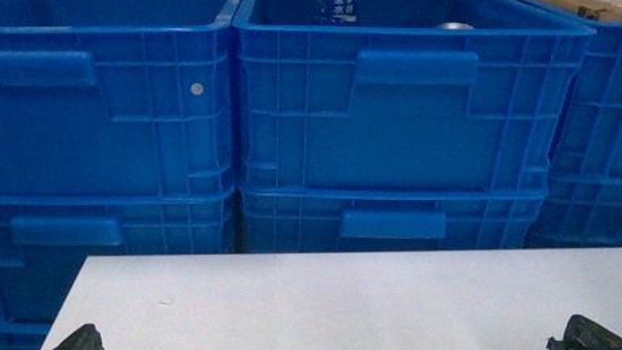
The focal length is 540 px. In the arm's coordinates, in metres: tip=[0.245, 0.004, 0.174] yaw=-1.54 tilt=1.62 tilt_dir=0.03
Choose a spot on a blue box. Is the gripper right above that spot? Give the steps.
Blue box: pixel (44, 86)
Going straight down, the gripper lands: below the picture
Error right in the picture ~ -0.207 m
Error up in the picture ~ 0.381 m
Picture right, in the arm's axes = (cos(yaw), sin(yaw)) = (cos(-1.54), sin(-1.54)) = (0.031, -1.000)
Picture up, in the arm's axes = (-sin(yaw), cos(yaw)) = (1.000, 0.031)
Move = error right * picture right + error up * picture up = -0.207 * (0.031, -1.000) + 0.381 * (1.000, 0.031) = (0.375, 0.219) m
New position = tip + move = (0.245, 0.004) + (0.375, 0.219) = (0.620, 0.223) m
Length of the move = sqrt(0.375**2 + 0.219**2) = 0.434 m
Lined up (within 0.02 m)? 0.434 >= 0.02, so no
